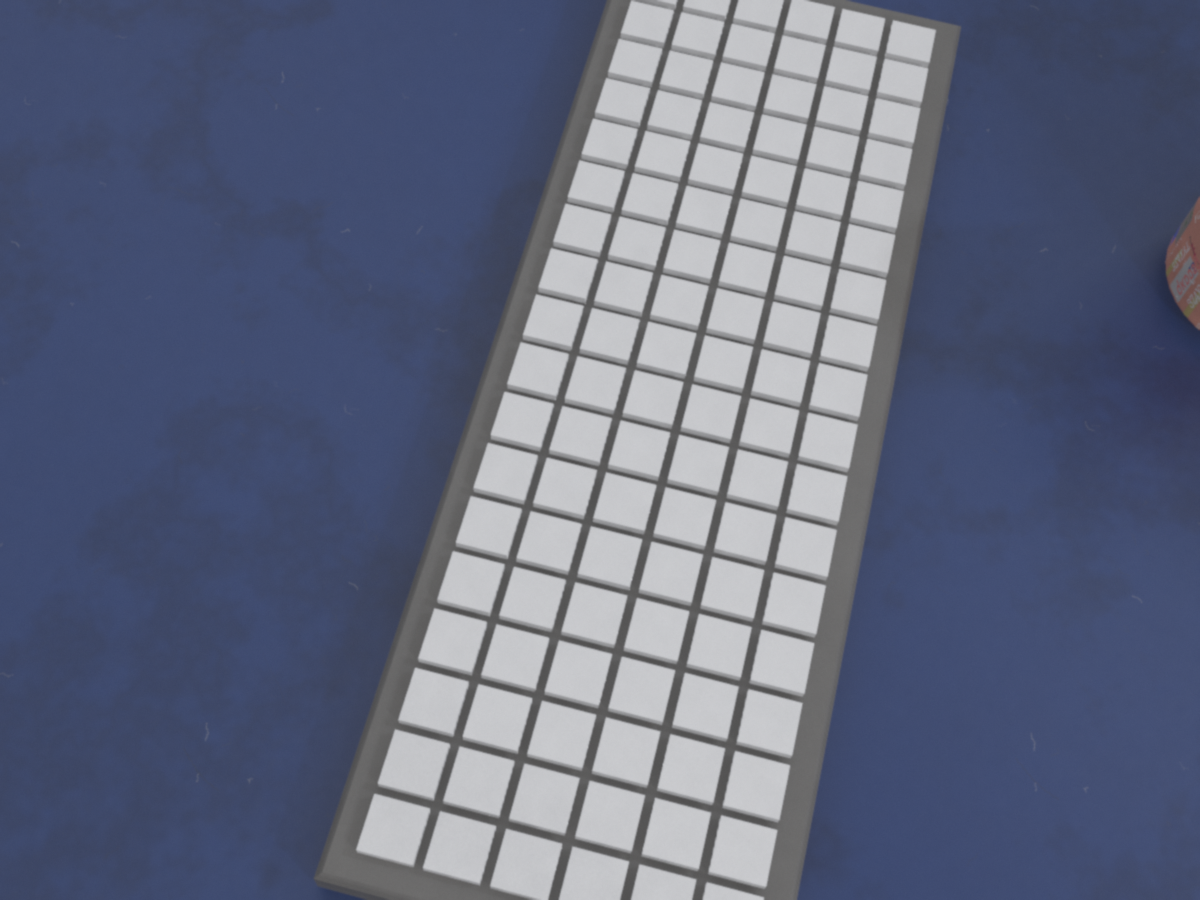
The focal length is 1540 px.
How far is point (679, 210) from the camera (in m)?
0.53
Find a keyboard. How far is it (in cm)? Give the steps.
Position in the image: (662, 474)
Edge pixels: (466, 423), (871, 499)
Apparent size = √((871 − 466)² + (499 − 423)²) = 412 px
Physical size ≈ 12.9 cm
Distance = focal length × physical size ÷ apparent size = 1540 × 12.9 ÷ 412 = 48.2 cm
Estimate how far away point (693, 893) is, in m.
0.42
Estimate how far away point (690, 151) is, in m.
0.54
